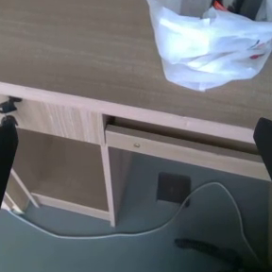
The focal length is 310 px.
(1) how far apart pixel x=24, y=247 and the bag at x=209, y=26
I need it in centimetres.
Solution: Roughly 94.5 centimetres.
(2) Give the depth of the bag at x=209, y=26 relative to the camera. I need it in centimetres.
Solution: Roughly 38.3 centimetres.
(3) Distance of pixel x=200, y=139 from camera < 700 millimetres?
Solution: Yes
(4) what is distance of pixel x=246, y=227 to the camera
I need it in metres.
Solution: Looks like 1.085 metres.
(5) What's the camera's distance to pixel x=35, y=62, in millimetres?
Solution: Estimated at 467 millimetres.
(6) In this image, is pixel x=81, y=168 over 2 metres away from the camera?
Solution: No
